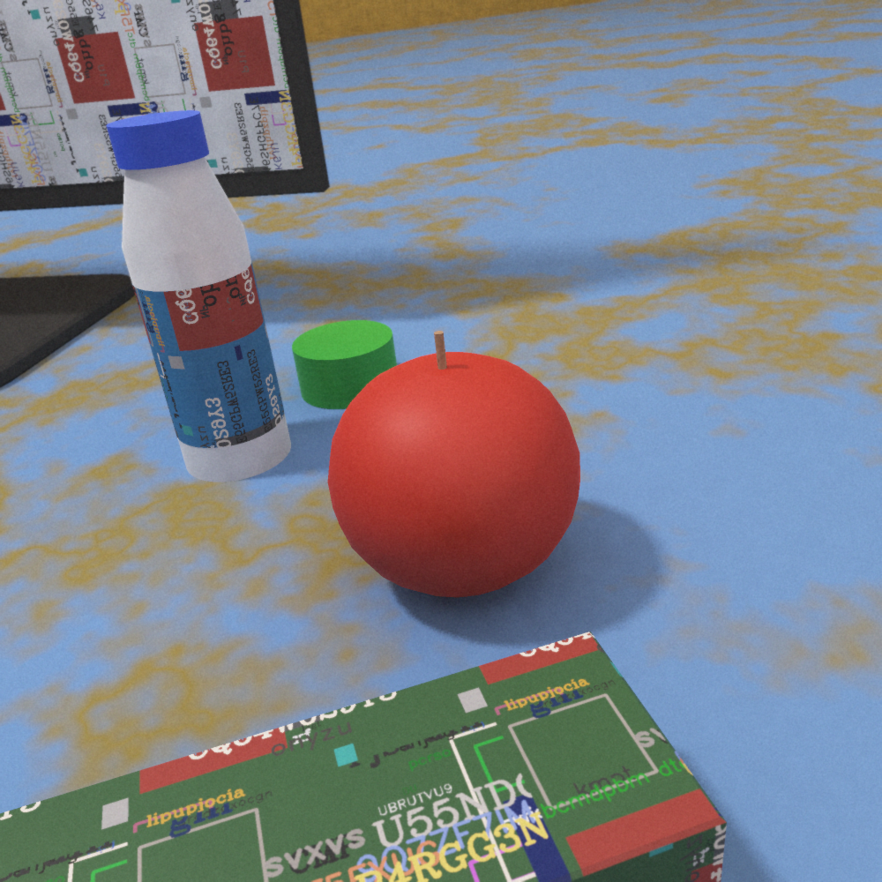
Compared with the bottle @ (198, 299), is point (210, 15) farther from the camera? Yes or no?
yes
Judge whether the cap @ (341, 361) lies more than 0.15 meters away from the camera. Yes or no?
yes
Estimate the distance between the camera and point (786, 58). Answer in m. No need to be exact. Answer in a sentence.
The camera is 1.22 meters from point (786, 58).
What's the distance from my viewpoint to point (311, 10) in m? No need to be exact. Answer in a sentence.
I'd estimate 2.83 meters.
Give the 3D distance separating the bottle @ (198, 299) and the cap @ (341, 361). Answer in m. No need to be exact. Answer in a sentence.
My estimate is 0.08 meters.
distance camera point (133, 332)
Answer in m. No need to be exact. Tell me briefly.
Around 0.47 meters.
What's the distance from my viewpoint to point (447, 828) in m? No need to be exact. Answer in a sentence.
It's about 0.14 meters away.
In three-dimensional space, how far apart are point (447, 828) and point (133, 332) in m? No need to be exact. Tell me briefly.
Roughly 0.40 meters.
